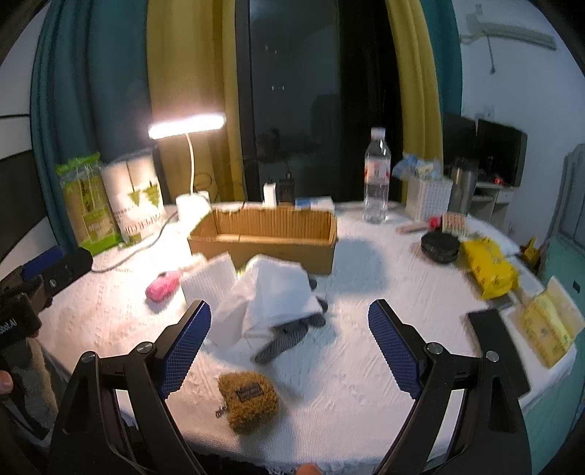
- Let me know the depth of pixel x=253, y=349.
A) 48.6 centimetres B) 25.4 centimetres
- B
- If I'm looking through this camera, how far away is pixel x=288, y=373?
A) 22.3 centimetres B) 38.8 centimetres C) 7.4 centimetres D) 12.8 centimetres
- A
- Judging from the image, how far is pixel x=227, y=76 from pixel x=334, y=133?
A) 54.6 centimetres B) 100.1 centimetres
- A
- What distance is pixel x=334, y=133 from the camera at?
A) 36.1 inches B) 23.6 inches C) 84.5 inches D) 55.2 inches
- A
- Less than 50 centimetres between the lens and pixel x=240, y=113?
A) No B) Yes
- A
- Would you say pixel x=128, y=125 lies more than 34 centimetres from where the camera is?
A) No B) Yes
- B
